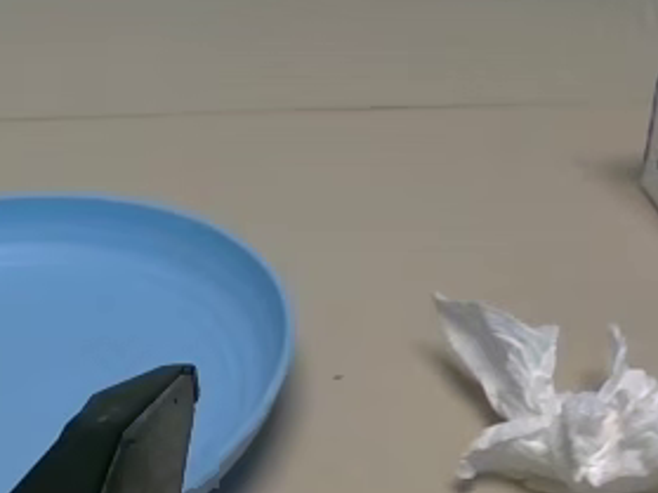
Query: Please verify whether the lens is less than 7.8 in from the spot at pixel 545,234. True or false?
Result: false
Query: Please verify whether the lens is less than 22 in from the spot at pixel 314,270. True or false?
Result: true
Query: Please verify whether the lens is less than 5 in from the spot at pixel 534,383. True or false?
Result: false
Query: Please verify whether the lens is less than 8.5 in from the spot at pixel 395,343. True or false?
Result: false
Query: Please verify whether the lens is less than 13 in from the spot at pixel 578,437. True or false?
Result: true
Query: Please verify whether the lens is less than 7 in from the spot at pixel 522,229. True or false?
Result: false
